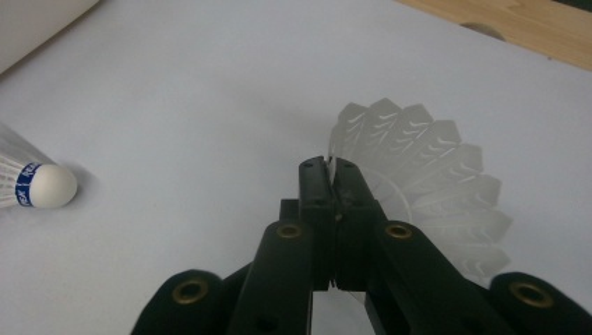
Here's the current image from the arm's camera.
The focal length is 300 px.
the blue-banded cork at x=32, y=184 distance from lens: 16.6cm
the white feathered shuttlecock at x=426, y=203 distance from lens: 16.0cm
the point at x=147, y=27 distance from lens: 25.0cm
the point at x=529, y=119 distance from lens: 20.3cm
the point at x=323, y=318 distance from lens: 15.6cm
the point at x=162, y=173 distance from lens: 19.3cm
